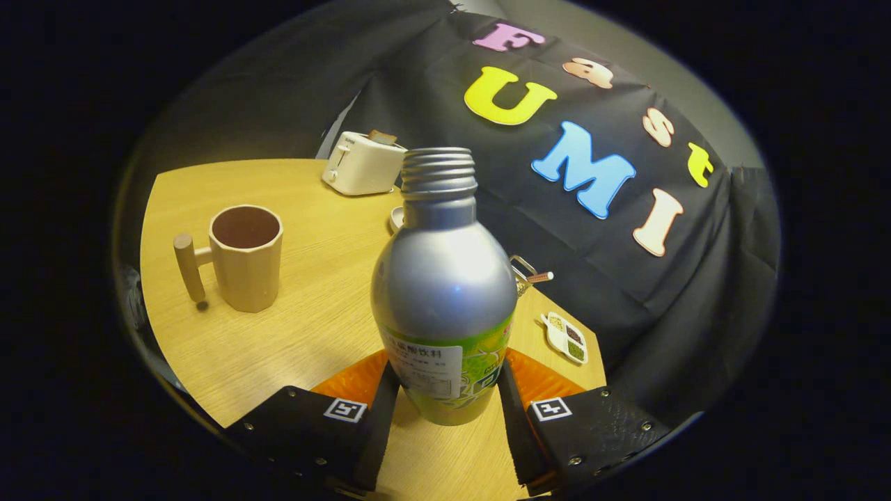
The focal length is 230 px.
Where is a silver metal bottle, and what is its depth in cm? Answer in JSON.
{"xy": [445, 278], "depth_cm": 7.4}
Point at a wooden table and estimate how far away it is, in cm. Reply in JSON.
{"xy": [306, 327], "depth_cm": 22.1}
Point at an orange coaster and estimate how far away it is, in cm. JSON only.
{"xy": [351, 381], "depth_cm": 9.4}
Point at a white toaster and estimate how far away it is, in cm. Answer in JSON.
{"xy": [362, 164], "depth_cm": 50.0}
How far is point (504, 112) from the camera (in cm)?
62.3
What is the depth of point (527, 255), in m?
0.735
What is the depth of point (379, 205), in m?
0.570
